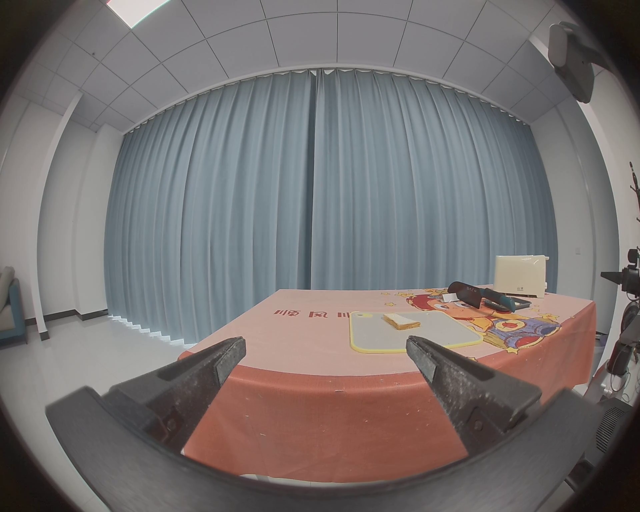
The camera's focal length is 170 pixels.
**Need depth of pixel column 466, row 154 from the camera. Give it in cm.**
119.2

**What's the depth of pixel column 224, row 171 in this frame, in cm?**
132.8

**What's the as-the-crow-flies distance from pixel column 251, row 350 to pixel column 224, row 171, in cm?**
158.5

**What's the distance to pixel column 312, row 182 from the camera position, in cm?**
125.0

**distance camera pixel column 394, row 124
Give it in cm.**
125.2

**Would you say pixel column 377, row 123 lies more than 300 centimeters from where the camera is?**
No.

